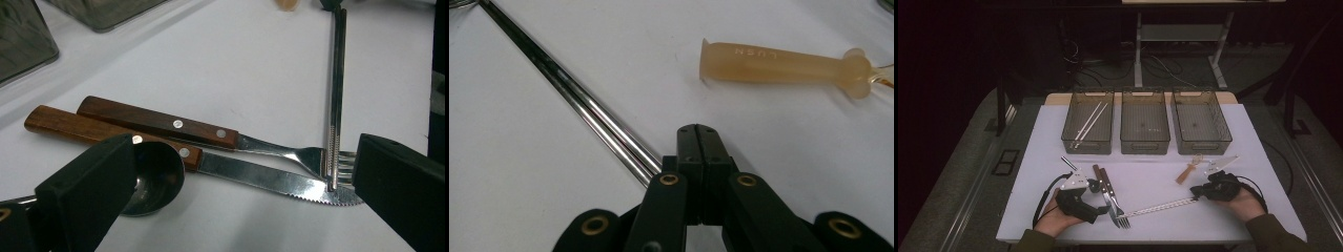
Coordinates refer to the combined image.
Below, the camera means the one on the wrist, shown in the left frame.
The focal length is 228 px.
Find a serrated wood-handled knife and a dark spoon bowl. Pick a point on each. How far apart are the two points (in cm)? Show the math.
Serrated wood-handled knife: pixel (273, 180), depth ≈ 13.1 cm
Dark spoon bowl: pixel (154, 178), depth ≈ 11.5 cm
Difference across the image ≈ 6.4 cm
Depth difference = 13.1 − 11.5 = 1.6 cm
Total distance = √(difference across the image² + depth difference²) = √(6.4² + 1.6²) = 6.6 cm
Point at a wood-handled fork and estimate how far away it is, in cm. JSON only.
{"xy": [210, 133], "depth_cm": 13.8}
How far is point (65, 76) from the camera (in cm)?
16.0
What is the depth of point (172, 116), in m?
0.141
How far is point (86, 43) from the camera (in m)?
0.182
